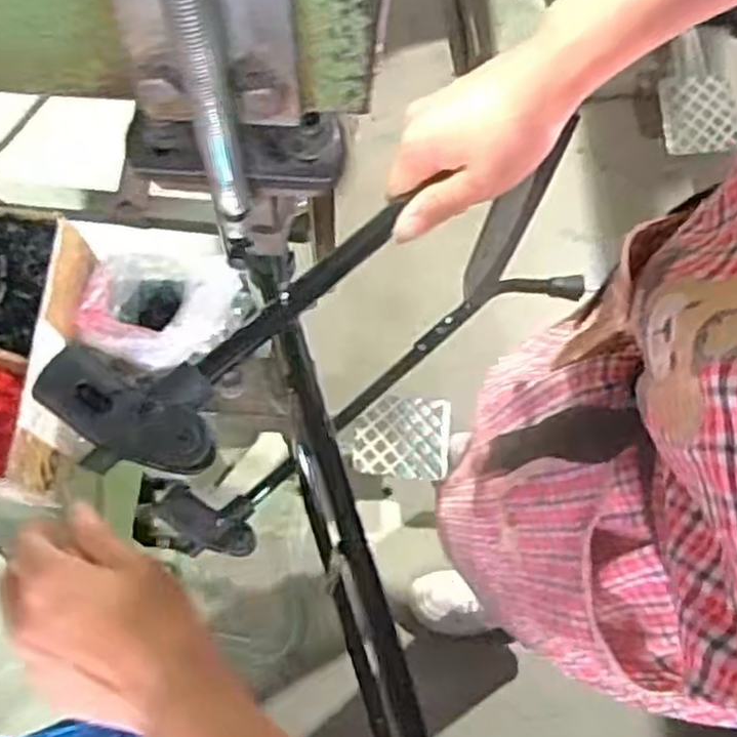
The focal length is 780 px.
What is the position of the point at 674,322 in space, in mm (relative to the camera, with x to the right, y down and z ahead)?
(105, -15, 278)

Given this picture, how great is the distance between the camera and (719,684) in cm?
25.0

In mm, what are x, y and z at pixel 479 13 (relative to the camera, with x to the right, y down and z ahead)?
(215, -697, 1613)

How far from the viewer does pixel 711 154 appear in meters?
1.524

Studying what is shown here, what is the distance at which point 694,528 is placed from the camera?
11.84 inches

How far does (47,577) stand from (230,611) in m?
0.932

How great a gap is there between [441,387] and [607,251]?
1.424ft

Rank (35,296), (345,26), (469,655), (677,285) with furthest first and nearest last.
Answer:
(469,655) → (35,296) → (677,285) → (345,26)

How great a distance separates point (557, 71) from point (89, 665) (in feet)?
1.178

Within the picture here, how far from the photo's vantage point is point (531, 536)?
533 mm

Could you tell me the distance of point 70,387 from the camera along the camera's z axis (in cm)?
40.5

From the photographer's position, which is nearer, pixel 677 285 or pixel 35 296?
pixel 677 285

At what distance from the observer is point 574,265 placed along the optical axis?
5.122 ft

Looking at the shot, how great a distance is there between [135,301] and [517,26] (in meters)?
1.252

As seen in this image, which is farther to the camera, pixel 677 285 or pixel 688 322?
pixel 677 285

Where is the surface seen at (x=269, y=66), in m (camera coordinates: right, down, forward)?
(-0.025, -0.075, 0.199)

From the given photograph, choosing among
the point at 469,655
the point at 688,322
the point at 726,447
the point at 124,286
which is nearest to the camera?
the point at 726,447

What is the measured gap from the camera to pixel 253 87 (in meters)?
0.203

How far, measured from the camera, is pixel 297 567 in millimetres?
1255

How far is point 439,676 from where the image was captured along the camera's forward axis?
128.7cm

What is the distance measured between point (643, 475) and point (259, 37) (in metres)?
0.298

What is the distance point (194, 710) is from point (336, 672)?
3.326ft

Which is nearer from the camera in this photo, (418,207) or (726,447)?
(726,447)
